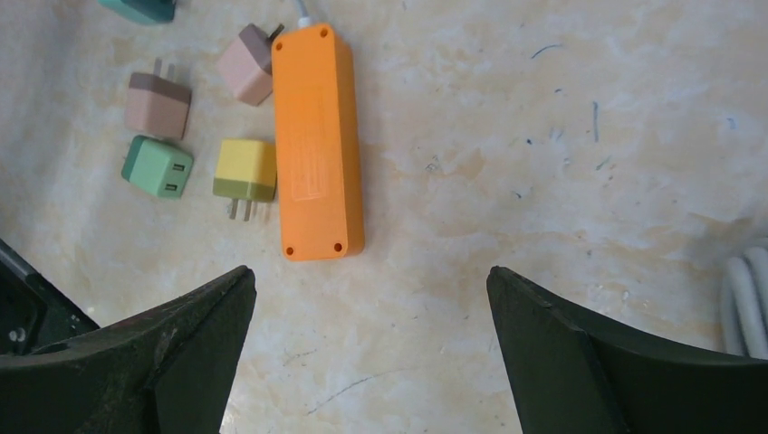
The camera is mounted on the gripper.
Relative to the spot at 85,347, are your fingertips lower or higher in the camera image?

Higher.

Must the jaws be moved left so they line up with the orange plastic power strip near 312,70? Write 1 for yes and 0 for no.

1

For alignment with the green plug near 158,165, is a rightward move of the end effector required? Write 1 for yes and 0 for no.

0

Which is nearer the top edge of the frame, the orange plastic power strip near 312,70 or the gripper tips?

The orange plastic power strip near 312,70.

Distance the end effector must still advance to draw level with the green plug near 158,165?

About 15.6 cm.

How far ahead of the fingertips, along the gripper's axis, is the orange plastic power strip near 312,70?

About 16.7 cm.

